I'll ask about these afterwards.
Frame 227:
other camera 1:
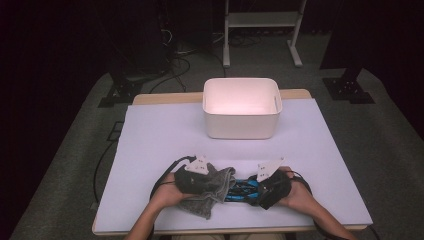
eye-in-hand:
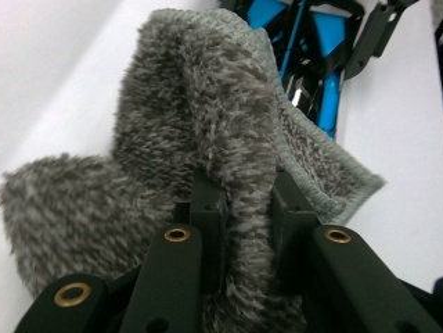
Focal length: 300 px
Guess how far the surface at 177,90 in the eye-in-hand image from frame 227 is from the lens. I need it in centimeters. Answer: approx. 10.0 centimeters
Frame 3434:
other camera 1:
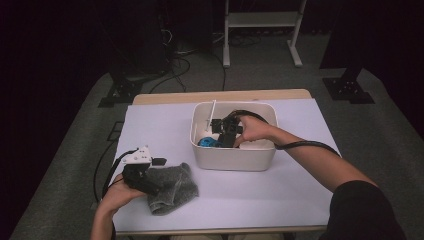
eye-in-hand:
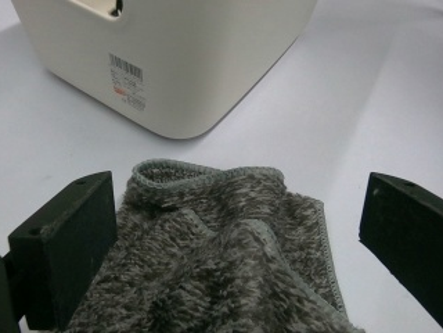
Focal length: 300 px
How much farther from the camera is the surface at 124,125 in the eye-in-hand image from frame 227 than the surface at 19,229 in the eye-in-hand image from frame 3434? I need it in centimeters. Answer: 5.2 centimeters
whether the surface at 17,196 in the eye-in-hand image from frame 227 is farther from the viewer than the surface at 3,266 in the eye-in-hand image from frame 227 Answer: no
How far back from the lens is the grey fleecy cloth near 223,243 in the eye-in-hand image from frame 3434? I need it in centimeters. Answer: approx. 13.3 centimeters
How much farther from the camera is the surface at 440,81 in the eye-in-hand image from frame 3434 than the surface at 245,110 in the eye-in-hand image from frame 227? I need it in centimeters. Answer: 24.2 centimeters
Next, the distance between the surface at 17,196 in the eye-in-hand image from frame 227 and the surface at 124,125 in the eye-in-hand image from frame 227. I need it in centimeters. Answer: approx. 4.3 centimeters
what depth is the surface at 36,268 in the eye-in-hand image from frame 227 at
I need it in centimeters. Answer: approx. 9.0 centimeters
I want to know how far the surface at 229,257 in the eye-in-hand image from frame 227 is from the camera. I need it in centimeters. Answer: approx. 8.0 centimeters
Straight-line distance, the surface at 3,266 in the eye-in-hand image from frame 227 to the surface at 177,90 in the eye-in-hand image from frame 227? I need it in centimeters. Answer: approx. 10.5 centimeters
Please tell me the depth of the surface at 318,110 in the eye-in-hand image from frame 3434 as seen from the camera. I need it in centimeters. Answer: approx. 27.1 centimeters
